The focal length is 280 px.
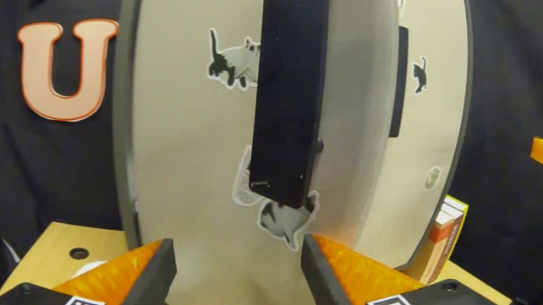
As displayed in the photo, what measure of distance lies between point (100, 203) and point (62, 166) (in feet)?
0.589

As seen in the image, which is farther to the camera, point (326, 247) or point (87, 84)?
point (87, 84)

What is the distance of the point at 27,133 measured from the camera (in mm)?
569

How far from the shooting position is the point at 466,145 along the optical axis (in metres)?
0.916

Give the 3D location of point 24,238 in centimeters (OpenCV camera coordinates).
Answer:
(-90.5, 43.0, 65.8)

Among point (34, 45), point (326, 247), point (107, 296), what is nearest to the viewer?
point (107, 296)

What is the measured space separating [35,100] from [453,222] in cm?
107.1

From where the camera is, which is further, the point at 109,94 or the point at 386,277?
the point at 109,94

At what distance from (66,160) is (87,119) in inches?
6.83

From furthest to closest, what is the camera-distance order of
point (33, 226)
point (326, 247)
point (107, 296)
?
1. point (33, 226)
2. point (326, 247)
3. point (107, 296)

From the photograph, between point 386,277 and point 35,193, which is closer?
point 386,277

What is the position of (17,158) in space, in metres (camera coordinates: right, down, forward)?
(-0.795, 0.060, 0.577)

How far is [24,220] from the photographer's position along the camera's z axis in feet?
2.104

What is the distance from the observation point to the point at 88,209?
0.721 m

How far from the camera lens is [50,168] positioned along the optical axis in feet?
2.075

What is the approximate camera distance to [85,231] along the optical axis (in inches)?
26.32

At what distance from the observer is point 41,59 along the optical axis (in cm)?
50.5

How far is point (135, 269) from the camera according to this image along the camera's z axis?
10.6 centimetres

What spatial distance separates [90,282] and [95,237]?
761mm

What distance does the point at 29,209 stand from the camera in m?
0.643

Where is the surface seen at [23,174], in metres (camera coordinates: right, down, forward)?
(-0.791, 0.120, 0.602)

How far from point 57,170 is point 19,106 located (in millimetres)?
257

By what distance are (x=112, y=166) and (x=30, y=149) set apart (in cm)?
29.4
